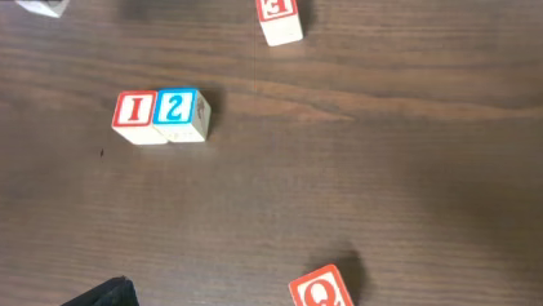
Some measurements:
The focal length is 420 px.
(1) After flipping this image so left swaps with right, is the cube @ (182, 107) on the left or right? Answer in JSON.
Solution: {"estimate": "right"}
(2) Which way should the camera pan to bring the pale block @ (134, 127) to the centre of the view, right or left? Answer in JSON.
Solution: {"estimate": "left"}
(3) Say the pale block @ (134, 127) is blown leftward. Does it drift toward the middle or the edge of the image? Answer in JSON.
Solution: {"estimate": "the edge"}
